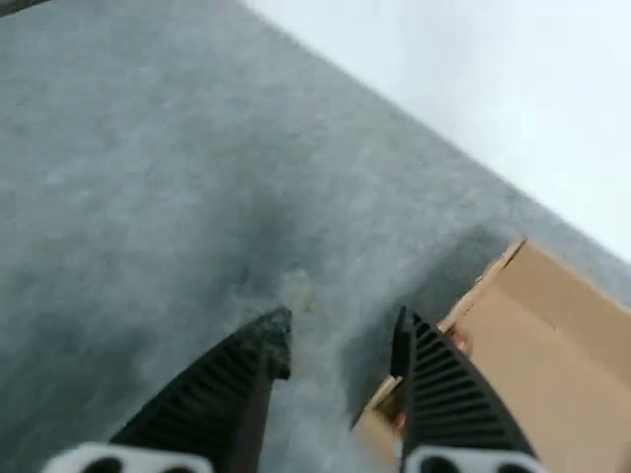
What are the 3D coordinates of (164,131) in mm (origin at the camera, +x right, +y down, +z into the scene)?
(-130, -85, 359)

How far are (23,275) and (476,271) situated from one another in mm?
301

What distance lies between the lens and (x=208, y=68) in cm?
40.5

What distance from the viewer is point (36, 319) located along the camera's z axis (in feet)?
0.886

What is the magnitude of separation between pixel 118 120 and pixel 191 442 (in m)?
0.342

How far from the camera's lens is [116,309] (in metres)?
0.277

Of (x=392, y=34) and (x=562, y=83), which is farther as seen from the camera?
(x=392, y=34)

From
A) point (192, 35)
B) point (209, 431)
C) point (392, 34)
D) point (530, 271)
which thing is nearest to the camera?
point (209, 431)

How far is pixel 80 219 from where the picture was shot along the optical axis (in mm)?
309

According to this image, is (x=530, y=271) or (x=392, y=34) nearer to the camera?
(x=530, y=271)

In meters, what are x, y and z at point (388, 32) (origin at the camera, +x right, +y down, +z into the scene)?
(0.051, -0.166, 0.361)

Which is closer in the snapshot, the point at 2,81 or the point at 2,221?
the point at 2,221

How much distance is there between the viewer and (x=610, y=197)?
1.029 ft

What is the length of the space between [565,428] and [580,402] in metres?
0.020

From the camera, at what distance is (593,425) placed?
264 mm

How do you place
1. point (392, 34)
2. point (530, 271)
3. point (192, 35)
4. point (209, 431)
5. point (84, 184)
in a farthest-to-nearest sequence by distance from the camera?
point (192, 35) > point (392, 34) > point (84, 184) > point (530, 271) > point (209, 431)

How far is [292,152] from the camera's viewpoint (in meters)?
0.358

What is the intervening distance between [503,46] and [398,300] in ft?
0.608

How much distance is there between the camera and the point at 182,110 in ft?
1.225

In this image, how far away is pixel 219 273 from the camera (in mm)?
296

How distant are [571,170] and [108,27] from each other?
42.6 cm

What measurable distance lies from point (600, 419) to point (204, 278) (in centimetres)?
26.0

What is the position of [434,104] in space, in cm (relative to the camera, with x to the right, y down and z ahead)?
(9.0, -11.0, 37.2)
